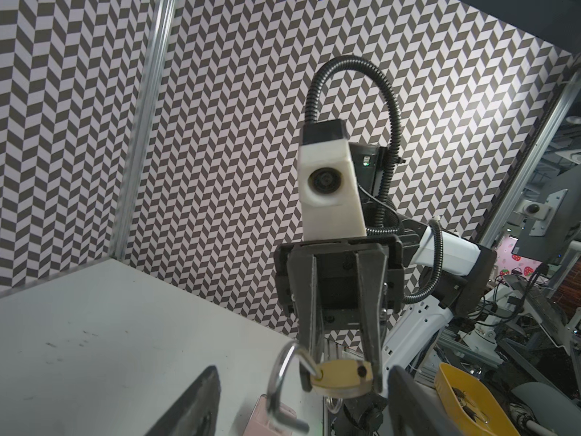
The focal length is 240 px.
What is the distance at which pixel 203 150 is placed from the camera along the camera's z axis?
734 millimetres

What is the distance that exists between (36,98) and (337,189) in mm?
627

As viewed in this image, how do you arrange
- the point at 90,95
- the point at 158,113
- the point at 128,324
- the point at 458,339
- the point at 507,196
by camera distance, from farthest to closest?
1. the point at 458,339
2. the point at 158,113
3. the point at 507,196
4. the point at 90,95
5. the point at 128,324

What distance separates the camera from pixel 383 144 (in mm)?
677

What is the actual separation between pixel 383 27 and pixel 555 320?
2.699 ft

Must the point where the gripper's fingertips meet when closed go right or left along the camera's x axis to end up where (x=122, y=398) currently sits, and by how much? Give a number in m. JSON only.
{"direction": "left", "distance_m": 0.286}

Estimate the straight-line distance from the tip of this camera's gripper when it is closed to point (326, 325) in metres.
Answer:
0.100

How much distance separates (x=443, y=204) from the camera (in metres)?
0.679

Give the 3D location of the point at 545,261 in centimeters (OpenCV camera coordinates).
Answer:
(57.8, 9.0, 52.1)

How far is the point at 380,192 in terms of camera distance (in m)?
0.219

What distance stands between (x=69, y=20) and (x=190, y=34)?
26.5cm

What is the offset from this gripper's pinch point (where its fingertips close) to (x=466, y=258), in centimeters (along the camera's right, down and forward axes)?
(27.5, 0.1, 28.1)

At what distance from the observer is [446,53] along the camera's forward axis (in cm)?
63.4

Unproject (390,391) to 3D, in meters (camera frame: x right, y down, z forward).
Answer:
(0.036, 0.059, 0.082)

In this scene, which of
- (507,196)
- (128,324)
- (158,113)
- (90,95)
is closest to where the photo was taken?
(128,324)

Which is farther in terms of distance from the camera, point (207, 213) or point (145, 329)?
point (207, 213)

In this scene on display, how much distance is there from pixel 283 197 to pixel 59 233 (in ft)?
1.817

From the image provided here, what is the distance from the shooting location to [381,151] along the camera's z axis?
0.229 meters

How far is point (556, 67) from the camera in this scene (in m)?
0.609

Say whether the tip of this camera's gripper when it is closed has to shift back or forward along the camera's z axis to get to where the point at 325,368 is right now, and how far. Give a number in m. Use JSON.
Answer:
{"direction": "forward", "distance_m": 0.027}

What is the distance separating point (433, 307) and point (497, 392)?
94.4 centimetres

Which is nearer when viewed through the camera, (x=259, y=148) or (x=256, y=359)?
(x=256, y=359)

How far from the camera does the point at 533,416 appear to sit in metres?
0.821

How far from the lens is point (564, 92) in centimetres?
59.0

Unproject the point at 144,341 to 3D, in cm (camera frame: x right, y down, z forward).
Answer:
(-31.1, 24.9, 51.2)

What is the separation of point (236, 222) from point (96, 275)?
0.380 meters

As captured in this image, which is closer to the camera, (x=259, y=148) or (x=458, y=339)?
(x=259, y=148)
